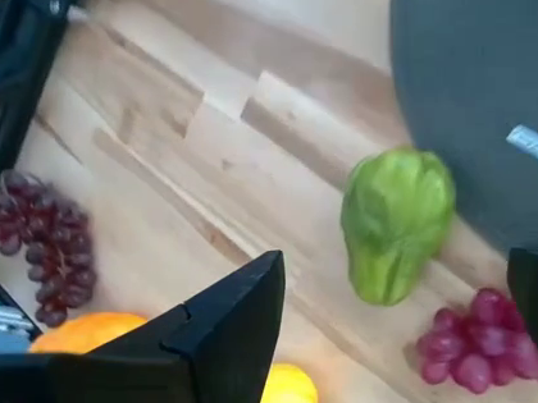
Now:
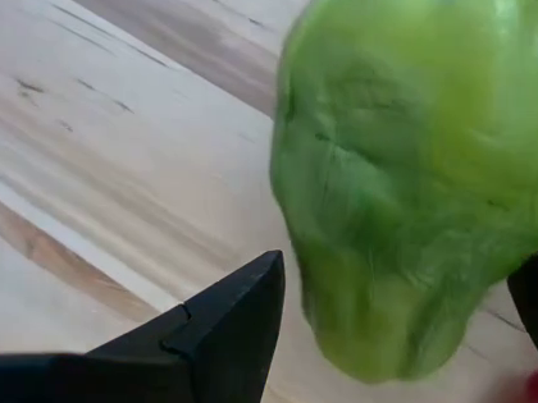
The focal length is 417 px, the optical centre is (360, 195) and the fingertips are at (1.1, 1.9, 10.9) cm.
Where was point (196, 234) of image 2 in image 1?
[295, 238]
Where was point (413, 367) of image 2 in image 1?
[390, 298]
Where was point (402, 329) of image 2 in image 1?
[384, 278]
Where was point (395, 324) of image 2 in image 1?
[381, 276]
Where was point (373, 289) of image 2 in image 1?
[374, 261]
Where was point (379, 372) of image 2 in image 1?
[376, 300]
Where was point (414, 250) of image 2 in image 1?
[387, 246]
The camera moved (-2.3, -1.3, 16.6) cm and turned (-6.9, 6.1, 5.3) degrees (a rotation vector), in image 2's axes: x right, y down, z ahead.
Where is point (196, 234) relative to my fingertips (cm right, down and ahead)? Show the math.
Same point in image 1: (295, 238)
Lens distortion: small
Without the rotation = (295, 238) rotated by (6.9, -6.1, -5.3) degrees = (251, 196)
Shift in x = 251 − 196 = 55 px
Pixels from centre = 251 − 360 = -109 px
Depth = (focal length × move right − pixels from centre × move ahead) / shift = (417 × (-2.3) − (-109) × 16.6) / 55 = (-959.1 − (-1809.4)) / 55 = 850.3 / 55 = 15.5 cm
Right of the camera = (x − centre x) × depth / focal length = (196 − 360) × 15.5 / 417 = -6.1 cm
Down from the camera = (y − centre y) × depth / focal length = (234 − 195) × 15.5 / 417 = 1.4 cm
Offset = (right, down, depth) − fingertips = (-6.1, 1.4, 15.5) − (1.1, 1.9, 10.9) = (-7.2, -0.5, 4.6) cm
If I closed now, would that point be between the fingertips? no
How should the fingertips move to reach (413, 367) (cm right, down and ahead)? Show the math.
Same point in image 1: (390, 298)
Lens distortion: small
Without the rotation = (390, 298) rotated by (6.9, -6.1, -5.3) degrees = (352, 245)
Shift in y = 245 − 367 = -122 px
Pixels from centre = 245 − 195 = 50 px
Depth = (focal length × move down − pixels from centre × move ahead) / shift = (417 × (-1.3) − 50 × 16.6) / (-122) = (-542.1 − 830) / (-122) = -1372.1 / (-122) = 11.2 cm
Right of the camera = (x − centre x) × depth / focal length = (413 − 360) × 11.2 / 417 = 1.4 cm
Down from the camera = (y − centre y) × depth / focal length = (367 − 195) × 11.2 / 417 = 4.6 cm
Offset = (right, down, depth) − fingertips = (1.4, 4.6, 11.2) − (1.1, 1.9, 10.9) = (0.3, 2.7, 0.3) cm
If I closed now, would that point be between the fingertips? no
